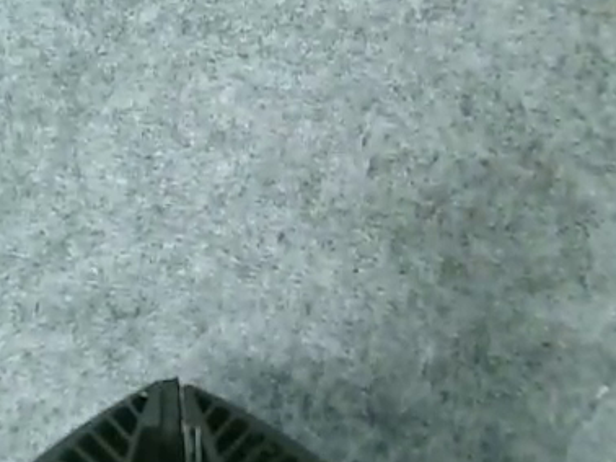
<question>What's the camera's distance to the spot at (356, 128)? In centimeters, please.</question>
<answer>Roughly 18.7 centimeters</answer>
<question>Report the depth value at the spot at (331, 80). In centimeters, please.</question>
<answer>Roughly 19.2 centimeters</answer>
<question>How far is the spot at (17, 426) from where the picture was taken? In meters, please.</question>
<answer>Roughly 0.149 meters</answer>
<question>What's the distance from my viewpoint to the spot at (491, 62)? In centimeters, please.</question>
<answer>Roughly 19.9 centimeters</answer>
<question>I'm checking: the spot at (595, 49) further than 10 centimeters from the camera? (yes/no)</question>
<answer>Yes</answer>
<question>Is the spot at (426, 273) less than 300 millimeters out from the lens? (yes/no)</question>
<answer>Yes</answer>
